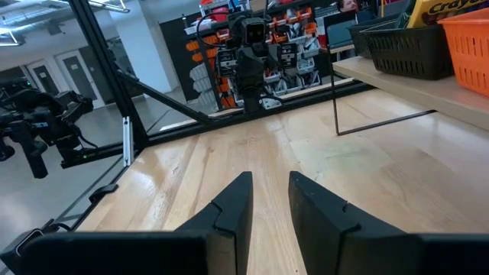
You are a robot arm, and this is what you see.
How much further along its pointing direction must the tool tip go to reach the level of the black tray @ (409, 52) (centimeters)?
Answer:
16.8
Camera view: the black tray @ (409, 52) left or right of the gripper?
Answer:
right
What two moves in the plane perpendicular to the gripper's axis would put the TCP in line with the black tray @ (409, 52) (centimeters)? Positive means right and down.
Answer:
[15.5, -5.1]
